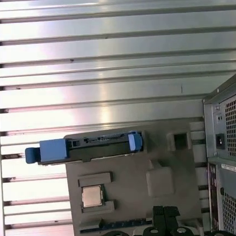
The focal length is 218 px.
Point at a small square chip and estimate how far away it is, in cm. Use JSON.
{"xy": [92, 196], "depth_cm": 35.6}
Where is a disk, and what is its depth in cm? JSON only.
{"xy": [86, 148], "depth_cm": 22.2}
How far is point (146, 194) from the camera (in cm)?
36.8
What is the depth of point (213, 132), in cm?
36.7
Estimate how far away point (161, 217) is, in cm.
14.2
